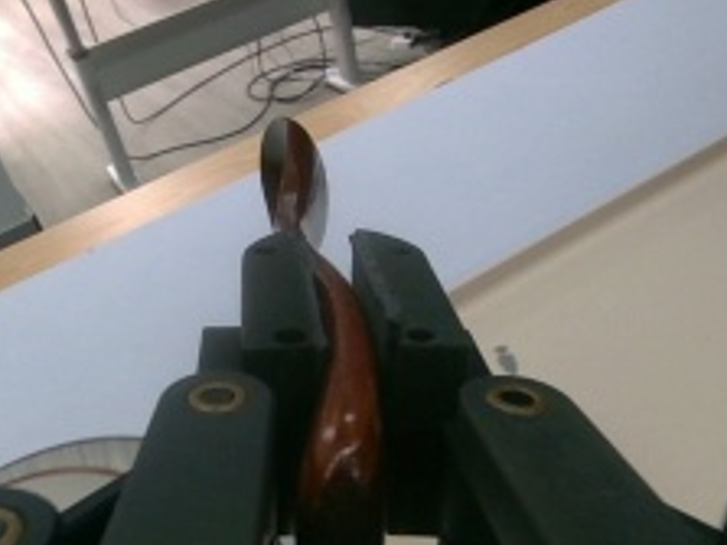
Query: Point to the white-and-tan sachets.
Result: I can't see the white-and-tan sachets here.
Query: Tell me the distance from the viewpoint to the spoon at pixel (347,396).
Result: About 85 mm
